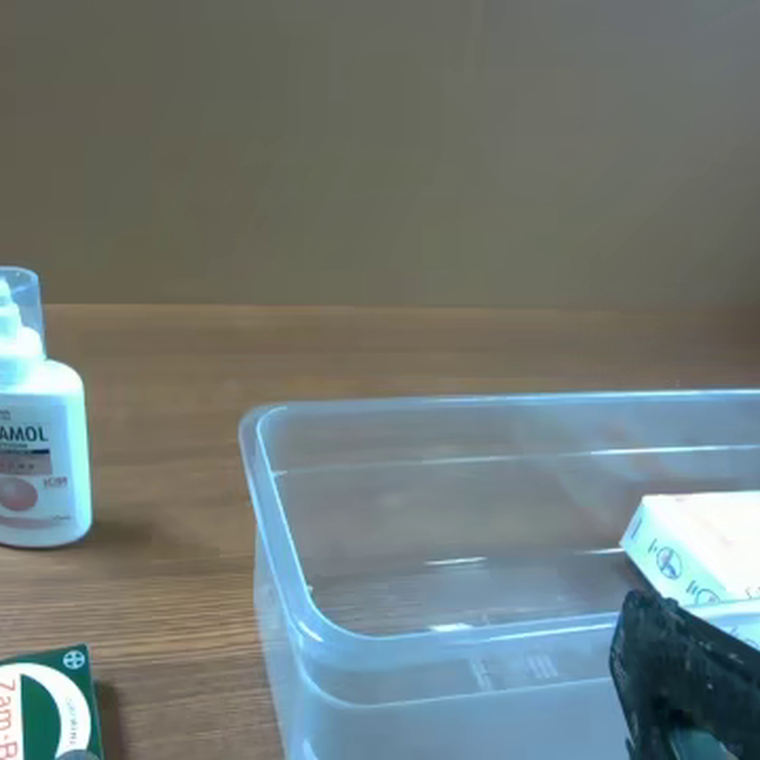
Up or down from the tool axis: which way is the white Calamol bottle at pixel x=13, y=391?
down

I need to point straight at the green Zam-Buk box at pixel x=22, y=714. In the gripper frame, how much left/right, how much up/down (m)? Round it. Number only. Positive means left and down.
(+0.09, +0.14)

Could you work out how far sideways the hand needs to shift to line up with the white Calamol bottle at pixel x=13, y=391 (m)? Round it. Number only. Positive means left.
+0.12

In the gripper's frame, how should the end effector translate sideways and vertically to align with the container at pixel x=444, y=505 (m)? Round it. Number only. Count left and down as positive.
(-0.08, +0.13)

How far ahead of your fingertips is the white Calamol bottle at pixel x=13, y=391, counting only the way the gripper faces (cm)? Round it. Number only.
19

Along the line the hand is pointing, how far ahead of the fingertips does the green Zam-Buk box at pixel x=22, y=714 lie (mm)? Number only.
90

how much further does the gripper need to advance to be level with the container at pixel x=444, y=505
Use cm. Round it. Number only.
21

